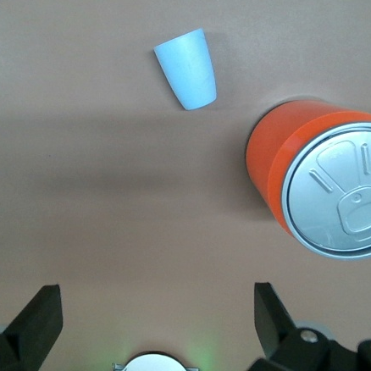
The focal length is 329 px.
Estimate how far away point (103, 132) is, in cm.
56.9
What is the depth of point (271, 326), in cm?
11.9
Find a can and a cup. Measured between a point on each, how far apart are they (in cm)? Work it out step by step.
Can: at (334, 185), depth ≈ 36.4 cm
Cup: at (187, 68), depth ≈ 46.2 cm
Offset in the image plane ≈ 22.8 cm
Depth offset = 46.2 − 36.4 = 9.8 cm
Straight-line distance = √(offset in the image plane² + depth offset²) = √(22.8² + 9.8²) = 24.8 cm
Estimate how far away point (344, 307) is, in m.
0.64
